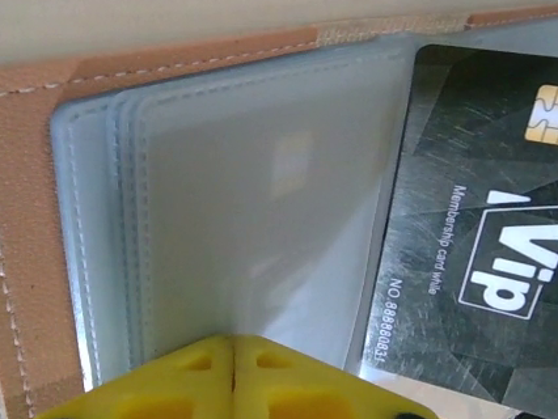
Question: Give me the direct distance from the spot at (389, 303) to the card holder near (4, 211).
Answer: The distance separating the spot at (389, 303) and the card holder near (4, 211) is roughly 85mm.

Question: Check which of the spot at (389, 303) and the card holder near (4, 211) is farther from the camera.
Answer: Comparing the spot at (389, 303) with the card holder near (4, 211), the object at greater depth is the spot at (389, 303).

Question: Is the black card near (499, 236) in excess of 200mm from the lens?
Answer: No

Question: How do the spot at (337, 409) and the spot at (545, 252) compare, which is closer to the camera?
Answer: Of the spot at (337, 409) and the spot at (545, 252), the lower depth value goes to the spot at (337, 409).

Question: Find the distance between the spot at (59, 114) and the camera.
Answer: Measured from the camera, the spot at (59, 114) is 60mm away.

